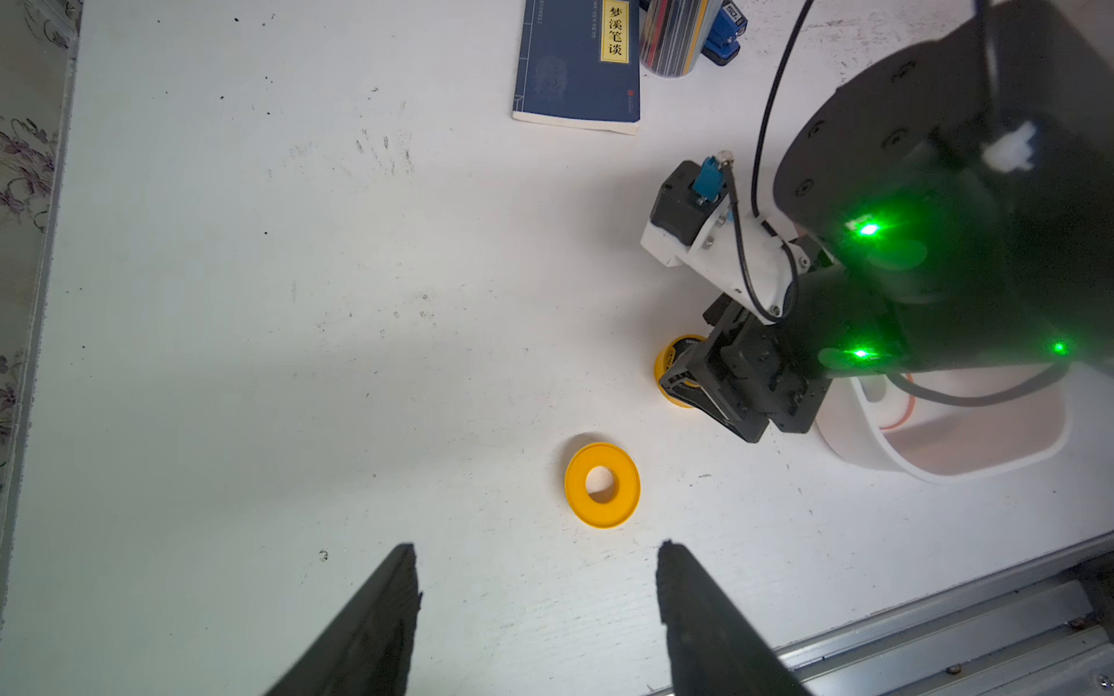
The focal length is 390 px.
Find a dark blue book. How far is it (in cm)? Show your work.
Position in the image: (578, 54)
Endpoints: (519, 53), (639, 67)
Size in pixels = √((639 − 519)² + (67 − 53)²) = 121 px
Physical size ≈ 12.7 cm
Depth = focal length × physical size ÷ size in pixels = 390 × 12.7 ÷ 121 = 40.9 cm
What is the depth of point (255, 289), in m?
0.33
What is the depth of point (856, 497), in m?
0.31
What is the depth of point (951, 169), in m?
0.11
